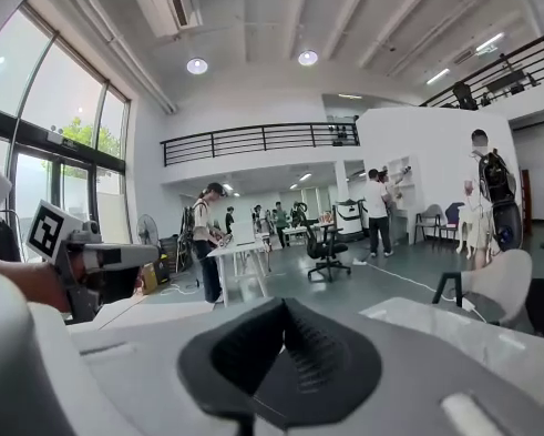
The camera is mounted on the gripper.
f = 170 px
> Which one is closer up, the surface at (131, 181) or the surface at (195, 232)?
surface at (195, 232)
> depth from camera for the surface at (170, 265)
(Unit: metres) Leave out the unit.
3.66
> I want to know how far the surface at (245, 282) is from the camera. (Unit: metres) Leave out the unit.
2.74
> Distance between the surface at (391, 118) and the surface at (131, 181) please
(Unit: metres) Leave out the unit.
6.46
> How far is the surface at (186, 261) from where the picture was taken (metres)? Leave out the unit.
4.01
> Estimate depth: the surface at (391, 118). (Unit: metres) Leave out the unit.
3.18
> At what distance from the camera does the surface at (439, 226) appear (metres)? Leave out the unit.
2.27
